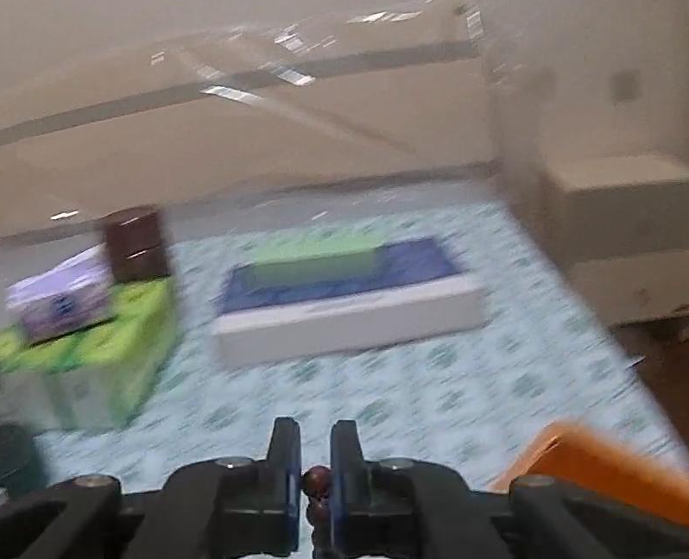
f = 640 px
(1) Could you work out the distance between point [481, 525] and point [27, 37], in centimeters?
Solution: 200.4 centimeters
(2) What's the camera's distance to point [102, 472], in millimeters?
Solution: 628 millimeters
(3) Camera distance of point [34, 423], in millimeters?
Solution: 722 millimeters
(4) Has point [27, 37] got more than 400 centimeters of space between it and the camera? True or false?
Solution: False
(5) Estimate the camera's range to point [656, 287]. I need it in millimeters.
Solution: 1565 millimeters
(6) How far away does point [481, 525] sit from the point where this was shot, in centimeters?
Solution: 8.2 centimeters
